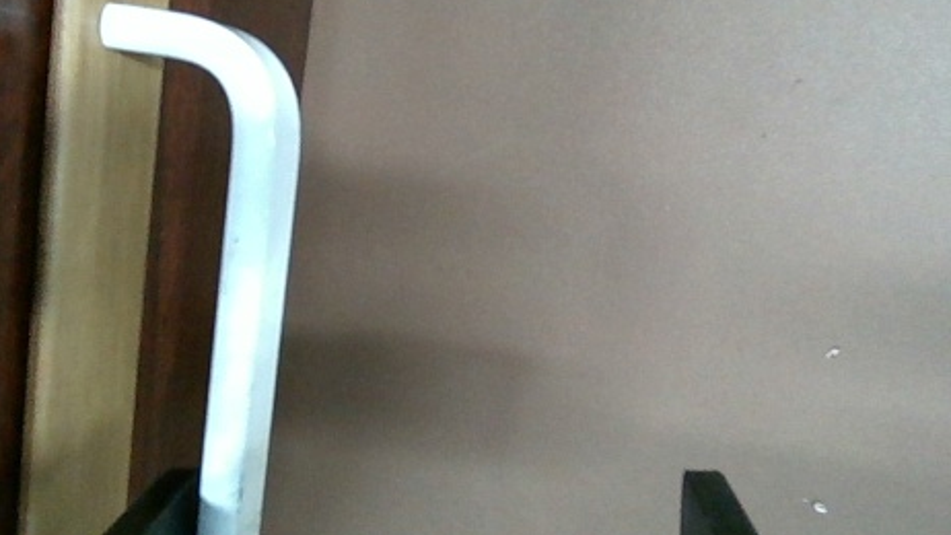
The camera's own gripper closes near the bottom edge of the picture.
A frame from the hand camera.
In the wrist-mounted camera's frame, is an up or a down shift needed to point at the white U-shaped bar handle at (250, 73)? Tell me briefly.
In the picture, up.

Looking at this frame, should the TCP go left to align with the white U-shaped bar handle at (250, 73)? Answer yes or no.
yes

Please tell me the depth of the white U-shaped bar handle at (250, 73) as seen from the camera. Answer in a sentence.
The depth is 134 mm.

